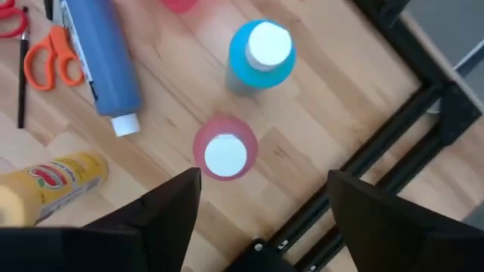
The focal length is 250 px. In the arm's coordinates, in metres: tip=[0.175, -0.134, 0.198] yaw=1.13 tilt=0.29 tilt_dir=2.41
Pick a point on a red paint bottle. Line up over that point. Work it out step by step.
Red paint bottle: pixel (224, 148)
Spot straight below the gripper: (237, 137)
Offset right in the image ≈ -0.018 m
Offset up in the image ≈ 0.008 m (measured parallel to the ground, though from here the point appears below the landing spot)
Image right, in the arm's axes = (cos(yaw), sin(yaw)) = (cos(1.13), sin(1.13)) = (0.427, 0.904)
Image up, in the arm's axes = (-sin(yaw), cos(yaw)) = (-0.904, 0.427)
Move = offset right * image right + offset up * image up = -0.018 * (0.427, 0.904) + 0.008 * (-0.904, 0.427) = (-0.015, -0.013) m
New position = tip + move = (0.175, -0.134) + (-0.015, -0.013) = (0.160, -0.147) m
Distance to move = sqrt((-0.015)^2 + (-0.013)^2) = 0.01985 m
Lined up before moving (within 0.02 m)? 0.01985 < 0.02, so yes
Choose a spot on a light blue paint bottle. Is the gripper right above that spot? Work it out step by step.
Light blue paint bottle: pixel (259, 53)
Spot straight below the gripper: (237, 137)
Offset right in the image ≈ 0.003 m
Offset up in the image ≈ 0.067 m
Image right, in the arm's axes = (cos(yaw), sin(yaw)) = (cos(1.13), sin(1.13)) = (0.427, 0.904)
Image up, in the arm's axes = (-sin(yaw), cos(yaw)) = (-0.904, 0.427)
Move = offset right * image right + offset up * image up = 0.003 * (0.427, 0.904) + 0.067 * (-0.904, 0.427) = (-0.059, 0.031) m
New position = tip + move = (0.175, -0.134) + (-0.059, 0.031) = (0.116, -0.103) m
Distance to move = sqrt((-0.059)^2 + 0.031^2) = 0.067 m
Lined up (within 0.02 m)? 0.067 >= 0.02, so no
